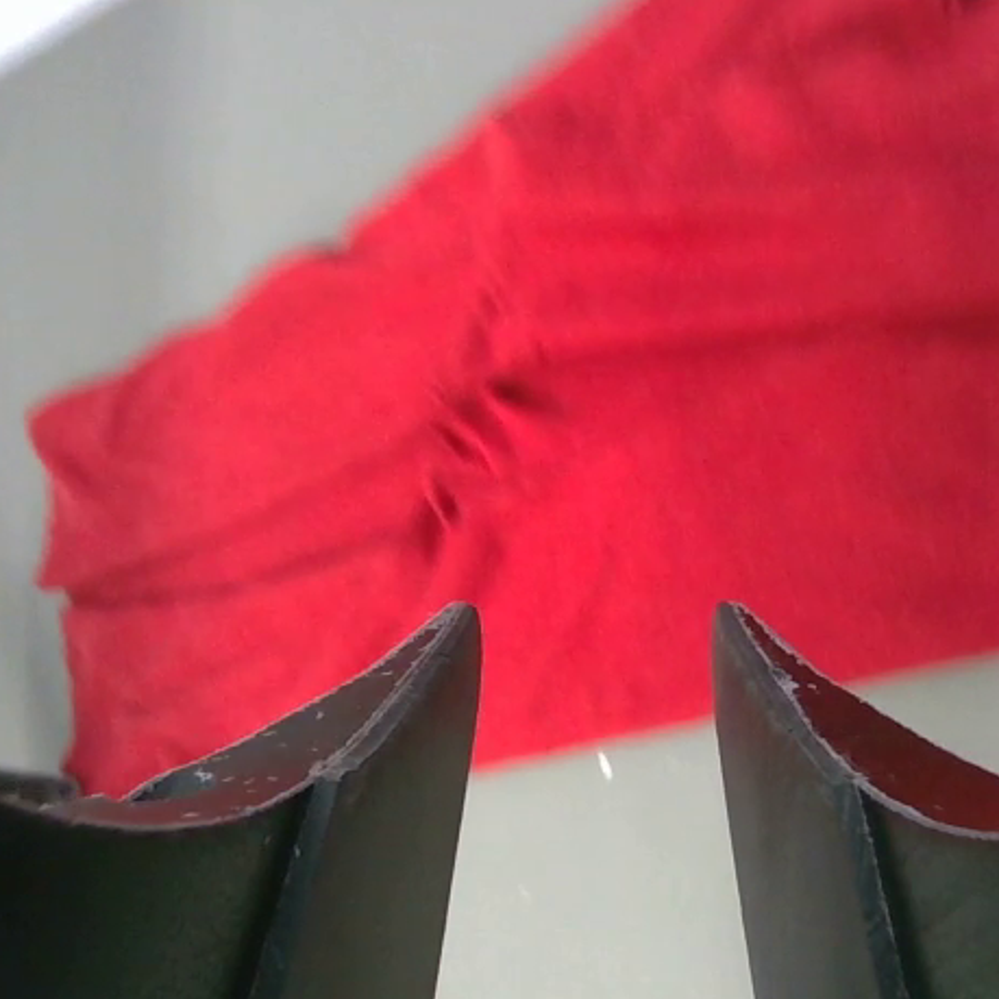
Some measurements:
range to the red cloth at <682, 364> from gripper tips:
5.7 inches
